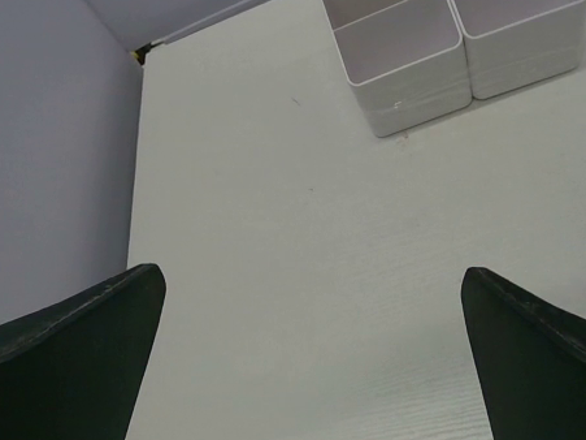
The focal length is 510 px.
point (324, 309) distance from lens: 0.39 meters
point (374, 152) observed depth: 0.45 meters
front-most of point (343, 375), point (498, 93): point (343, 375)
3D dist point (498, 93) to point (324, 309): 0.23 meters
sensor-to-point (78, 80) distance: 0.58 meters
point (498, 293) distance from viewpoint: 0.12 meters
